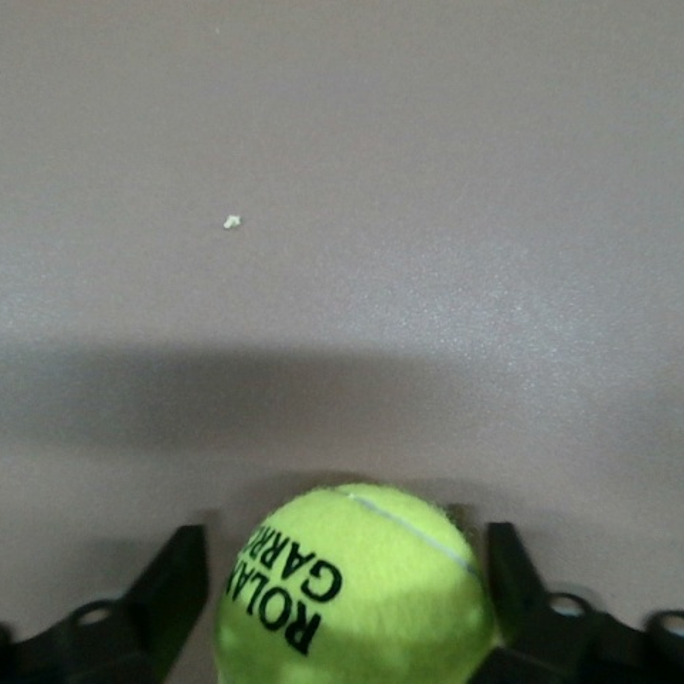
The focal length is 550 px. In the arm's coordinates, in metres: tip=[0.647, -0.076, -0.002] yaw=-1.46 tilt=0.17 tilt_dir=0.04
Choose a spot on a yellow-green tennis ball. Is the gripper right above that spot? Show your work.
Yellow-green tennis ball: pixel (352, 592)
Where the gripper would land: (347, 545)
Gap right in the image ≈ 0.004 m
Gap up in the image ≈ 0.008 m, after correcting for the viewing angle (in raw pixels, the point is below the landing spot)
Image right, in the arm's axes = (cos(yaw), sin(yaw)) = (cos(-1.46), sin(-1.46)) = (0.111, -0.994)
Image up, in the arm's axes = (-sin(yaw), cos(yaw)) = (0.994, 0.111)
Move = gap right · image right + gap up · image up = 0.004 · (0.111, -0.994) + 0.008 · (0.994, 0.111) = (0.008, -0.003) m
Target = tip + move = (0.647, -0.076) + (0.008, -0.003) = (0.655, -0.079) m
Distance to move = √(0.008² + (-0.003)²) = 0.009 m
Lined up (within 0.02 m)? 0.009 < 0.02, so yes
